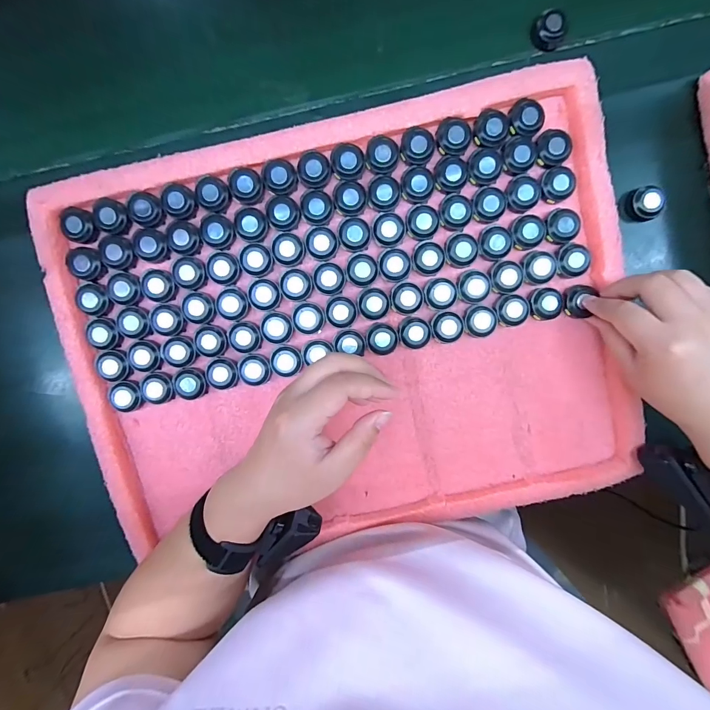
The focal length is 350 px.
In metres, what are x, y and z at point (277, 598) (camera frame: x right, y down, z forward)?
(-0.057, 0.179, 0.259)

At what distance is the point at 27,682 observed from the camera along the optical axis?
1.729ft

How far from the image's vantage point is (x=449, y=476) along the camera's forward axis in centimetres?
34.6

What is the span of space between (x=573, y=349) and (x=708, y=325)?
0.098 meters

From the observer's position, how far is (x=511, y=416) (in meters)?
0.340

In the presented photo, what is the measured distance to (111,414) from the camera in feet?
1.079

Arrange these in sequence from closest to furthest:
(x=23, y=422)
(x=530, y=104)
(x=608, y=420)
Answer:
(x=530, y=104)
(x=608, y=420)
(x=23, y=422)

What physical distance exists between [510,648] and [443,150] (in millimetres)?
369

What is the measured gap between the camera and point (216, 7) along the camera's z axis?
37.0 cm

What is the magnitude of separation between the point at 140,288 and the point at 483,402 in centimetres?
33.4

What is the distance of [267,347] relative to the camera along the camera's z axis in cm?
33.9

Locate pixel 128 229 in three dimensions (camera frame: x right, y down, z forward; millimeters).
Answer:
(-202, -112, 313)

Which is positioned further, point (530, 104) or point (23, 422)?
point (23, 422)

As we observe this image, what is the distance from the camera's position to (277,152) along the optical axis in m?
0.303

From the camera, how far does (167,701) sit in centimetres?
20.6

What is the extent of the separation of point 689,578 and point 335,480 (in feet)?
1.748

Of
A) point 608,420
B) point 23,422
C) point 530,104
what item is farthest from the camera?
point 23,422

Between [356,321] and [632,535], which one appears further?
[632,535]

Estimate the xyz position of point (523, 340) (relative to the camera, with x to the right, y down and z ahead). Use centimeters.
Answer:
(15.9, -1.3, 33.2)

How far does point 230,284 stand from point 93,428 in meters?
0.181

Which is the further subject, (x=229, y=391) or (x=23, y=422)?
(x=23, y=422)

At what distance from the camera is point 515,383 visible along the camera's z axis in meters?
0.335

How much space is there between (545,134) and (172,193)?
32.9 centimetres
